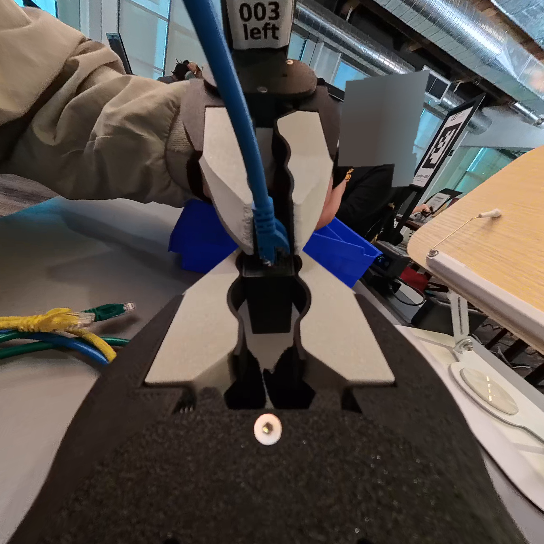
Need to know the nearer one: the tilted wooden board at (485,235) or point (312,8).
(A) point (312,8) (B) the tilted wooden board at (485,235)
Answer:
B
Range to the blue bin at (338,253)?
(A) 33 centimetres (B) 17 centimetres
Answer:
A
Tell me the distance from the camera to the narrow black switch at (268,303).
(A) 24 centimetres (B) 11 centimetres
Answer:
B
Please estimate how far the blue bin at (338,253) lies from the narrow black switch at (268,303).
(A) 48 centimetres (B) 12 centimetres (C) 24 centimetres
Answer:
C
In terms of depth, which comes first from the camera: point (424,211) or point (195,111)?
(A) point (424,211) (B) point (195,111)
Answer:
B
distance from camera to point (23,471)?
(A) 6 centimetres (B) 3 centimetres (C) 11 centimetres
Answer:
C
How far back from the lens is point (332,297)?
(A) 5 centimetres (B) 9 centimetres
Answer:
B
